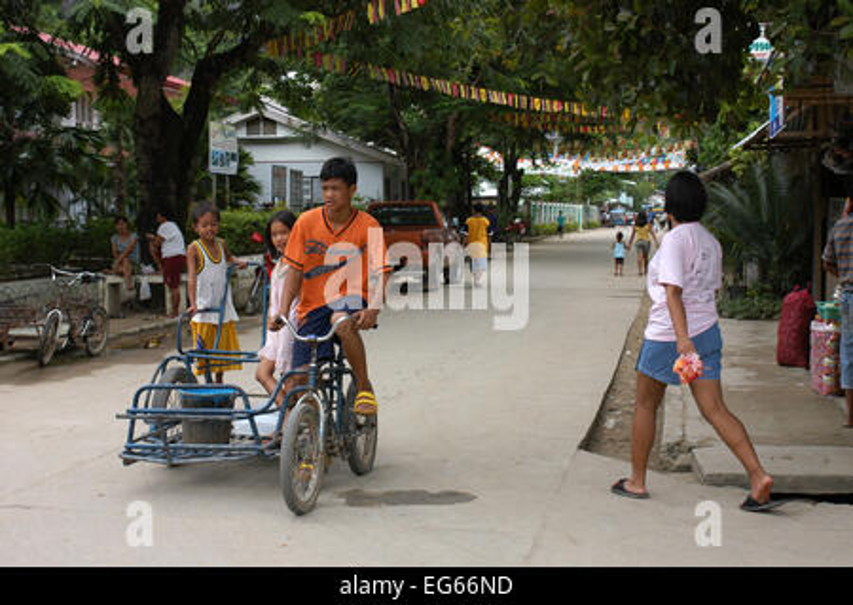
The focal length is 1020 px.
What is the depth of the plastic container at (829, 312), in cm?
900.0
